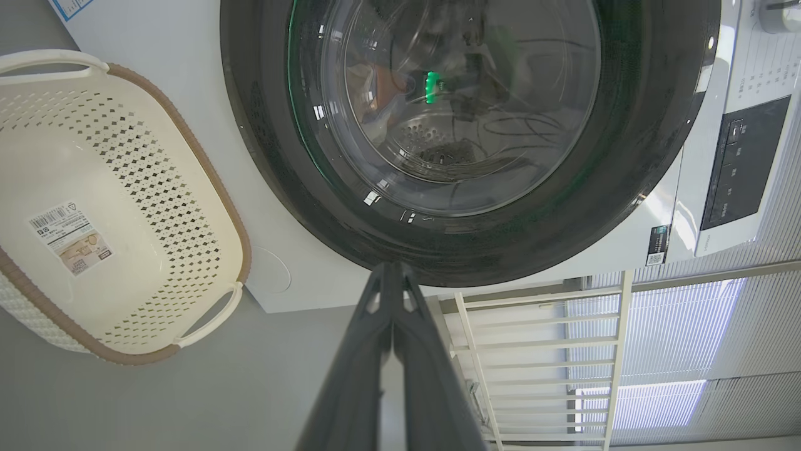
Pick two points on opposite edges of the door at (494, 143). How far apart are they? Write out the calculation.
Real size ≈ 42.6 cm
Edge pixels: (245, 143), (683, 143)
Size in the image = 683 - 245 = 438 px
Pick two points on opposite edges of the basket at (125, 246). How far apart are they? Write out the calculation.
Real size ≈ 28.3 cm
Edge pixels: (125, 68), (125, 364)
Size in the image = 364 - 68 = 296 px
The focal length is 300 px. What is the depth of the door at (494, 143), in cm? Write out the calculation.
Distance from the camera = focal length × real size / size in the image = 300 × 42.6 / 438 = 29.2 cm
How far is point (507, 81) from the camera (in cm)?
31.0
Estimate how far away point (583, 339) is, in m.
1.413
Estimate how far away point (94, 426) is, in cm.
30.0
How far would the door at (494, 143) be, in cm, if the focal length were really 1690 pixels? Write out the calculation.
Distance from the camera = focal length × real size / size in the image = 1690 × 42.6 / 438 = 164.4 cm
